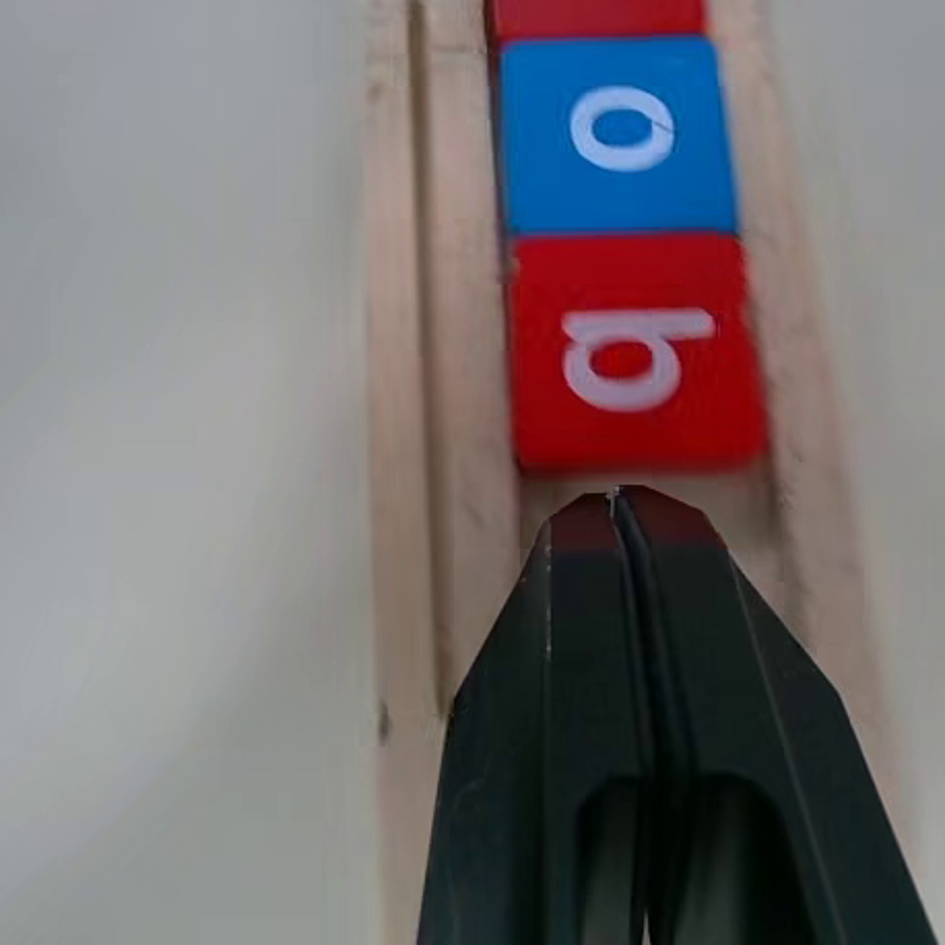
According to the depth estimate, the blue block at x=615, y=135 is 10.9 cm from the camera.
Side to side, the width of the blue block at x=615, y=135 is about 3.0 cm.
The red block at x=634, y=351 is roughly 3.0 cm across.
